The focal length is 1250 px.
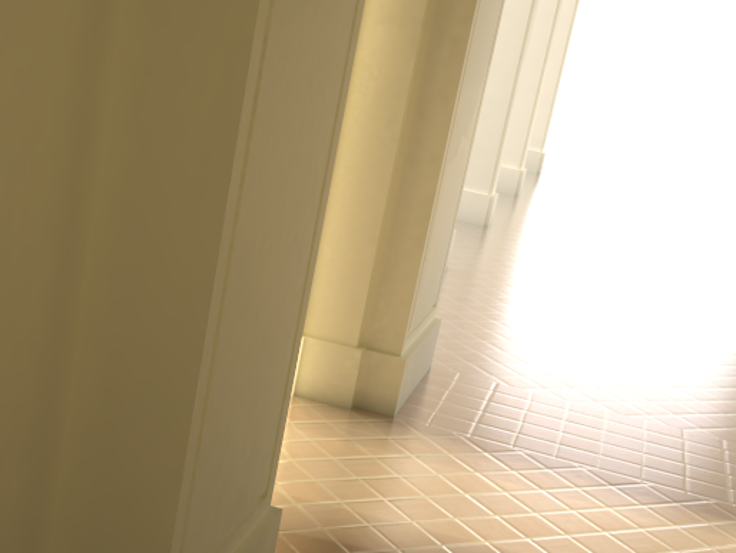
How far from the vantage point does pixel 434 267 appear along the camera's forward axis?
932cm

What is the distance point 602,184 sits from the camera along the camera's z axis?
2539cm

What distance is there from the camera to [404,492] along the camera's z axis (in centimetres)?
742

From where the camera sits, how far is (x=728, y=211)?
25007 mm

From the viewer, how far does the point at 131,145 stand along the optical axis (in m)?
4.09

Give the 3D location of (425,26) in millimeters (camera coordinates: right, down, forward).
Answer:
(367, -1593, 8310)

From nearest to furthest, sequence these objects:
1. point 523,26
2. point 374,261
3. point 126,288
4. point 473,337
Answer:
point 126,288, point 374,261, point 473,337, point 523,26

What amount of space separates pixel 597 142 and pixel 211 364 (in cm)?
3168

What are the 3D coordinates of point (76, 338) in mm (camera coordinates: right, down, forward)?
(-996, 213, 4251)

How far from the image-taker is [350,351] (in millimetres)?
8655

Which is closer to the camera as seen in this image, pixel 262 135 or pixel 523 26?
pixel 262 135

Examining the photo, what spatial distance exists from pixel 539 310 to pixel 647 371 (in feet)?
6.10

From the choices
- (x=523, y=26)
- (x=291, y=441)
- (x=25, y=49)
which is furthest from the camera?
(x=523, y=26)

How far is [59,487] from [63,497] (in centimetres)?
4

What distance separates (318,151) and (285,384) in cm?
108

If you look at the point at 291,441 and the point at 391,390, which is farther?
the point at 391,390

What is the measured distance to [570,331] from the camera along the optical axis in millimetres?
12362

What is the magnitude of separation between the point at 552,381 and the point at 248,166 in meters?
6.66

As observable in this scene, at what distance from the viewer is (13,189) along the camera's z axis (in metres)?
3.58

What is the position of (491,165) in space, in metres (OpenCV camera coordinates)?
(1.68, -1.49, 17.43)

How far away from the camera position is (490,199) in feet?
57.5

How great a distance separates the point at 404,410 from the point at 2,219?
18.6ft
